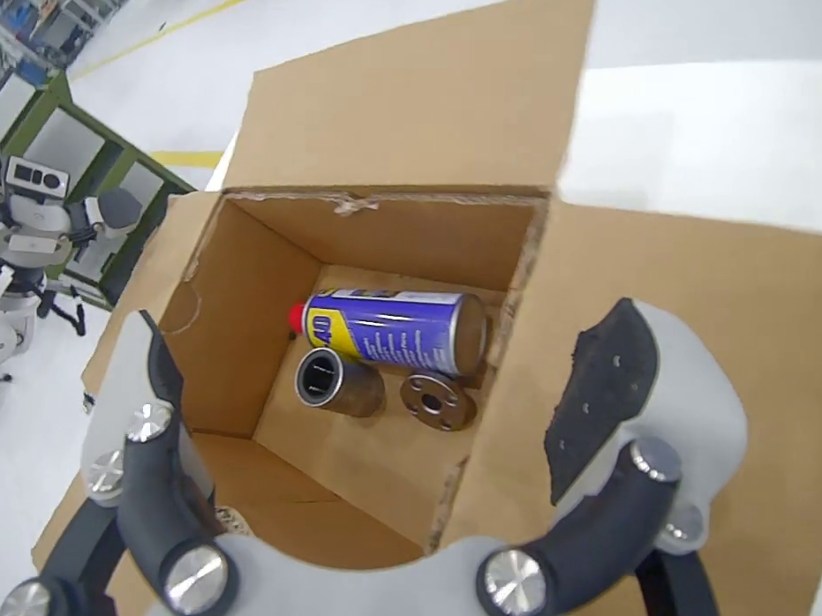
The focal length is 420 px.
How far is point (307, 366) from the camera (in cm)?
37.3
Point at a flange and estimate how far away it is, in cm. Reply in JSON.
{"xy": [437, 403], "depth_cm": 34.6}
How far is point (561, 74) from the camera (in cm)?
21.4
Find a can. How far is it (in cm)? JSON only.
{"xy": [390, 330], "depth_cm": 34.3}
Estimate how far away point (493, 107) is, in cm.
23.3
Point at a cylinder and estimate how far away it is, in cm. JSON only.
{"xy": [339, 383], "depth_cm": 34.6}
